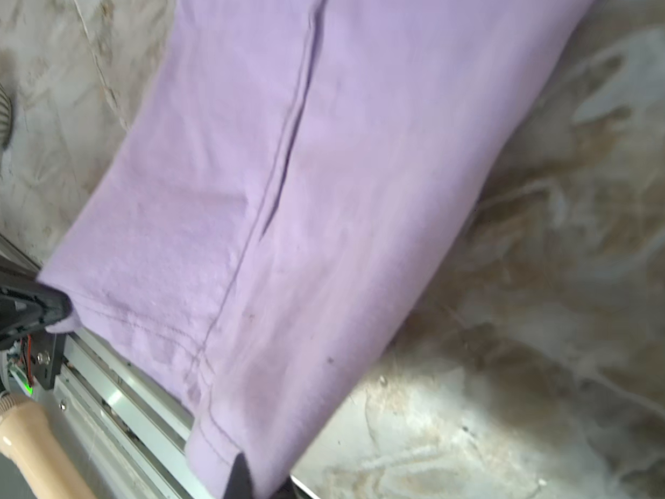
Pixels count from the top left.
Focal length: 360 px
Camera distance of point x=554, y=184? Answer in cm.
roughly 14.7 centimetres
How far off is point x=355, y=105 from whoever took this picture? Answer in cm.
roughly 17.0 centimetres
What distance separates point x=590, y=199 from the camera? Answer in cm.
roughly 14.3 centimetres
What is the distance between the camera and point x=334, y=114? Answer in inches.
roughly 6.9 inches
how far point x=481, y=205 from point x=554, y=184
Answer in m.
roughly 0.023 metres
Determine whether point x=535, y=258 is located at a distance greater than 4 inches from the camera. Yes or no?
yes
